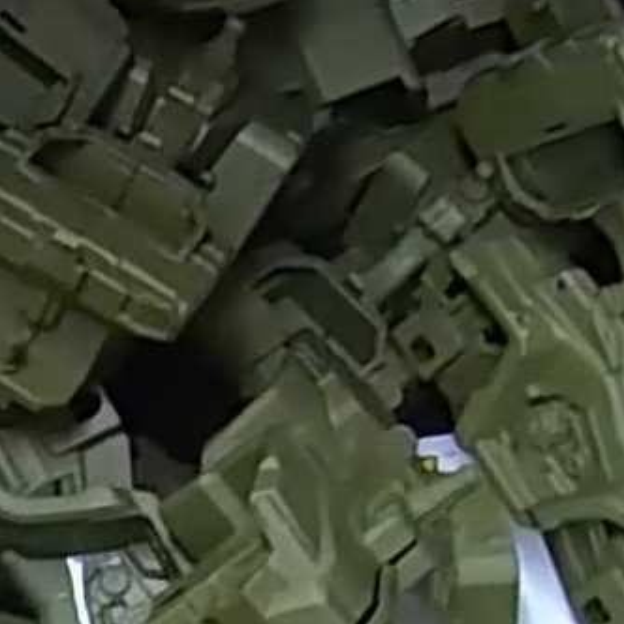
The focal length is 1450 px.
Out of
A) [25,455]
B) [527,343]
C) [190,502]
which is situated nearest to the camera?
[190,502]

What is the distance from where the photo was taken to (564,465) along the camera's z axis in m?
0.524

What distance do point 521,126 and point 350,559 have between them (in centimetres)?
23.0

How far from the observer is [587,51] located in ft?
1.641

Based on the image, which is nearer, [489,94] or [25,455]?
[25,455]

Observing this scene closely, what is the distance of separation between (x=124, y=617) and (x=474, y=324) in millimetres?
179

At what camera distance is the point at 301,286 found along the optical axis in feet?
1.785

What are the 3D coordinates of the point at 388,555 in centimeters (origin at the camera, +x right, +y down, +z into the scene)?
(1.8, 5.9, 34.9)

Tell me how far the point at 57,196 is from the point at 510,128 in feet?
0.618

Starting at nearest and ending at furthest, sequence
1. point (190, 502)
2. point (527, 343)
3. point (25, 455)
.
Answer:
point (190, 502), point (25, 455), point (527, 343)

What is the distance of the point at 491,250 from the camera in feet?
1.659

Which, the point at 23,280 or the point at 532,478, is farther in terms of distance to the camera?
the point at 532,478

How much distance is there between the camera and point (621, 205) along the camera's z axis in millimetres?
529

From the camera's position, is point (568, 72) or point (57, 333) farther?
point (568, 72)

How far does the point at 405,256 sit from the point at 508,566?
13.0cm

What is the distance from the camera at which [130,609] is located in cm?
41.2

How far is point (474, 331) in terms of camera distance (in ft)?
1.721

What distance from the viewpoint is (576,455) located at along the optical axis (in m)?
0.524

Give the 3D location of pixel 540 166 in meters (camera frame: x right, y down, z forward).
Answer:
(0.084, -0.053, 0.544)

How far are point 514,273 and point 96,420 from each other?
0.171 meters

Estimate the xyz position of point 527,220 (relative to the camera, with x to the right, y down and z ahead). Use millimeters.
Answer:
(82, -35, 567)

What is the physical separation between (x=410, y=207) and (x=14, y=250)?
0.222 m

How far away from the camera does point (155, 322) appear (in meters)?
0.397
